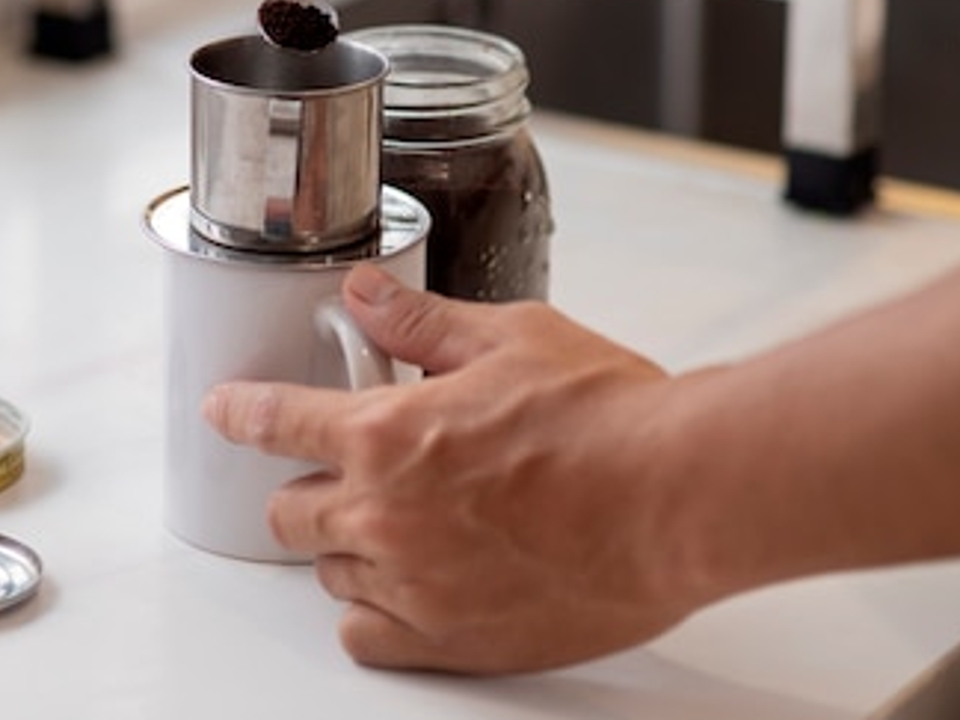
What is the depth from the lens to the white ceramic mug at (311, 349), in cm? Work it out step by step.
Edge pixels: (185, 186), (185, 543)
Actual size across the line of sight ~ 10.9 cm
Size in pixels = 543 - 186 = 357 px
Focal length ~ 4700 px
Depth = focal length * actual size / size in pixels = 4700 * 10.9 / 357 = 143.5 cm
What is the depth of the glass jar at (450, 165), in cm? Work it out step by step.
Edge pixels: (432, 25), (483, 301)
Actual size across the line of sight ~ 9.1 cm
Size in pixels = sqrt((483 - 432)**2 + (301 - 25)**2) = 281 px
Depth = focal length * actual size / size in pixels = 4700 * 9.1 / 281 = 152.2 cm
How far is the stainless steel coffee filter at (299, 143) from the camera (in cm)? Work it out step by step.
Edge pixels: (257, 34), (257, 251)
Actual size across the line of sight ~ 6.6 cm
Size in pixels = 251 - 34 = 217 px
Depth = focal length * actual size / size in pixels = 4700 * 6.6 / 217 = 142.9 cm
